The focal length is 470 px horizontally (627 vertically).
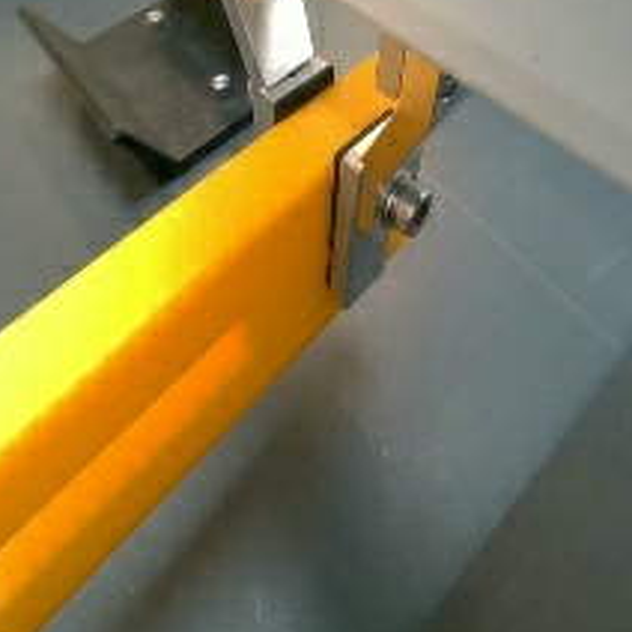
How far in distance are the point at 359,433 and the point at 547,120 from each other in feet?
0.465

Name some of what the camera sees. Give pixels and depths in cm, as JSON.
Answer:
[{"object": "fixture", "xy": [153, 84], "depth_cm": 28.6}]

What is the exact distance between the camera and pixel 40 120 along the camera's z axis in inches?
11.10

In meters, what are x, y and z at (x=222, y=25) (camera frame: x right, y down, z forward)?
(-0.060, -0.138, 0.296)

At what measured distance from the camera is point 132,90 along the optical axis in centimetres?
28.3

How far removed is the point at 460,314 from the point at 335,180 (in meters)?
0.115

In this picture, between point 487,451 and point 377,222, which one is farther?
point 487,451

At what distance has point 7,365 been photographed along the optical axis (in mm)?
89

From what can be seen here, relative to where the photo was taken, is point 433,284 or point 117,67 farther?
point 117,67

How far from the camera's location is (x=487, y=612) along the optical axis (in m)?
0.144

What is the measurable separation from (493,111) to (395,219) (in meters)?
0.196

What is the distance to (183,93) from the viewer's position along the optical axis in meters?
0.282

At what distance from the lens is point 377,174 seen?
0.123m

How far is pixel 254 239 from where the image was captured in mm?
113

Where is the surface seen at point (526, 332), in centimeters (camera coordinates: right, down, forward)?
(9.5, 0.6, 21.7)

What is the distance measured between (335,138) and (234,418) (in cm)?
6.9

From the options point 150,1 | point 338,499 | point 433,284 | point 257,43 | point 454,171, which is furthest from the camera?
point 150,1

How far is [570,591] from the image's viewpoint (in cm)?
13.5
